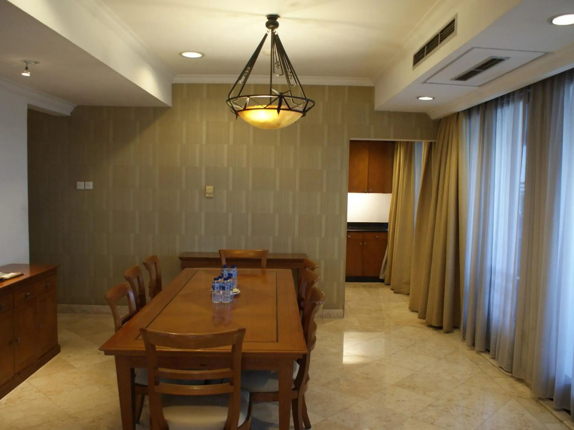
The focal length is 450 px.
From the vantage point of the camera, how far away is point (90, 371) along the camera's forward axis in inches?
155

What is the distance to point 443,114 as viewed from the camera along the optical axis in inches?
197

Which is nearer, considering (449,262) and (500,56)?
(500,56)

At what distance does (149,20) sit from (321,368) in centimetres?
320

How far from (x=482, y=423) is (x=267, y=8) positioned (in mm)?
3274

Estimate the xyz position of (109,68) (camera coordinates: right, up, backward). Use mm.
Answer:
(-1369, 1135, -3527)

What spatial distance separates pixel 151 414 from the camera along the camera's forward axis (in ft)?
7.30

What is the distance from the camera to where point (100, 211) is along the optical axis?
17.8 feet

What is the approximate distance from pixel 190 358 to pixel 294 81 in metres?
3.50

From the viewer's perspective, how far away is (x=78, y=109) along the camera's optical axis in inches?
211

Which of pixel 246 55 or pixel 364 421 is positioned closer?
pixel 364 421

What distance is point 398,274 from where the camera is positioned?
6.76 metres

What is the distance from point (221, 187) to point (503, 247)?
3110 mm

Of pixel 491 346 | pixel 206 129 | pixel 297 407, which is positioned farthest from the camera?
pixel 206 129

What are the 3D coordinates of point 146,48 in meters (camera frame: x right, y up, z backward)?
(-1.28, 1.52, -4.15)

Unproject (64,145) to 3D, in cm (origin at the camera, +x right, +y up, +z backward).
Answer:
(-263, 83, -540)

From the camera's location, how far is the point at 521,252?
3697 mm

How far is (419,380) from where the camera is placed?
3.79m

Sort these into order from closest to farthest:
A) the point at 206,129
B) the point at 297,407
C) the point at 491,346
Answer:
the point at 297,407, the point at 491,346, the point at 206,129

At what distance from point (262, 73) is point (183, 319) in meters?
3.25

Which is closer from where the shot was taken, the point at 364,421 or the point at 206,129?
the point at 364,421

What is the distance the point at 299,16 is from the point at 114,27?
4.67ft

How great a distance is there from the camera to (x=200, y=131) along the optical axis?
534 centimetres
